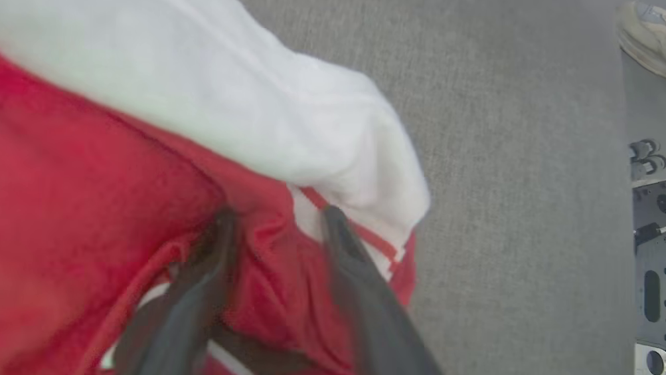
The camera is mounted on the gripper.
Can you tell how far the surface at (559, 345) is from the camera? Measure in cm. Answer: 14.1 cm
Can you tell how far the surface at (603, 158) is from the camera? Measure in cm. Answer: 17.6 cm
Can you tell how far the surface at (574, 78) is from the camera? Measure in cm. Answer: 18.2 cm
